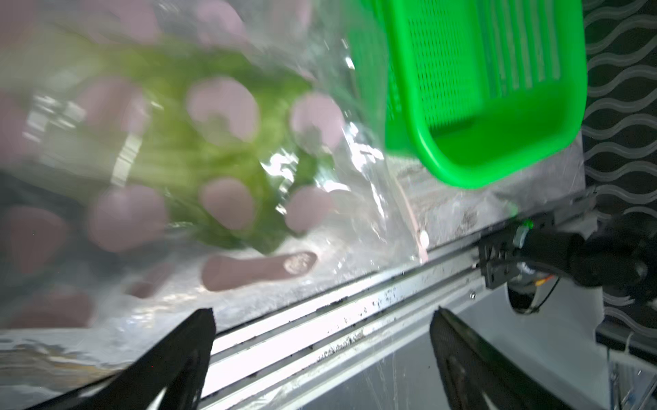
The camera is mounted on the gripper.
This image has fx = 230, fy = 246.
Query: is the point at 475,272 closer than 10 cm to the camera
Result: No.
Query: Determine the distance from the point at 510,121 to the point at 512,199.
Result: Approx. 14.0 cm.
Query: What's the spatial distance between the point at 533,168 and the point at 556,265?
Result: Approx. 16.6 cm.
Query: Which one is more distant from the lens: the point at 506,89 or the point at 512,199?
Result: The point at 512,199.
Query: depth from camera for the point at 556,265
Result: Approx. 30.2 cm.
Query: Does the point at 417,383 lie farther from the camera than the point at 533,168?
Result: No.
